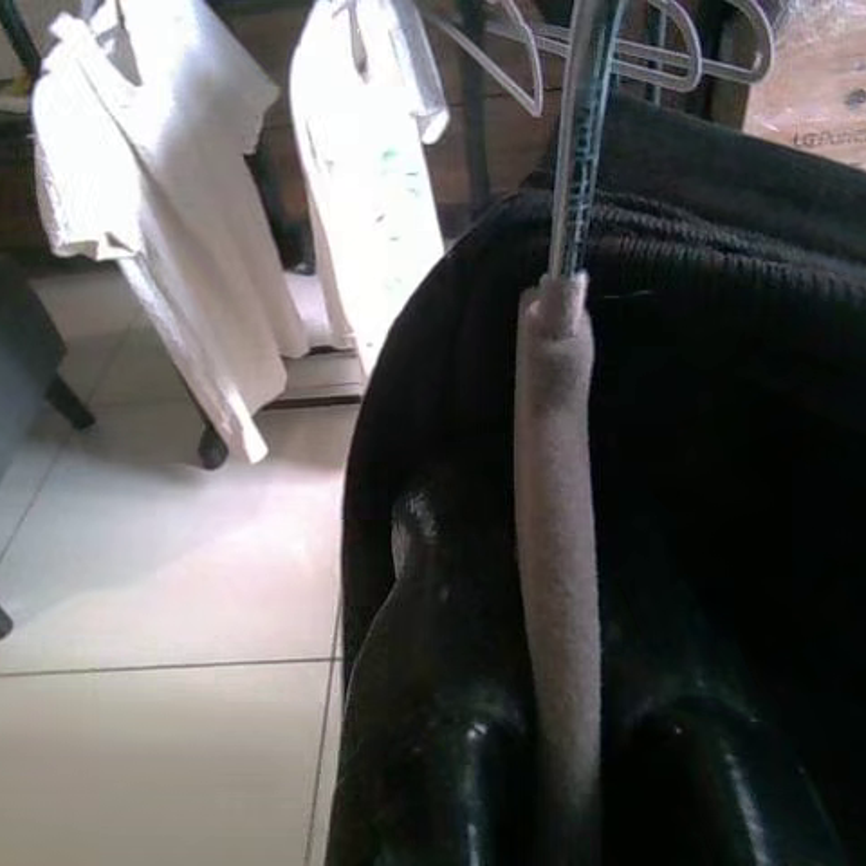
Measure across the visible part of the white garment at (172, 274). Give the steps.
Actual size ≈ 50.7 cm
Opposite edges: (99, 45), (227, 445)
Size in pixels = √((227 - 99)² + (445 - 45)²) = 420 px
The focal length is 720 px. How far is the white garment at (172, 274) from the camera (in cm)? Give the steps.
Depth = focal length · actual size / size in pixels = 720 · 50.7 / 420 = 86.9 cm
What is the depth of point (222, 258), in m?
0.947
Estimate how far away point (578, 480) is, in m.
0.060
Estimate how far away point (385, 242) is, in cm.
84.5
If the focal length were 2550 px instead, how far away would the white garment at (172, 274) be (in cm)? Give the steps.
Depth = focal length · actual size / size in pixels = 2550 · 50.7 / 420 = 307.8 cm
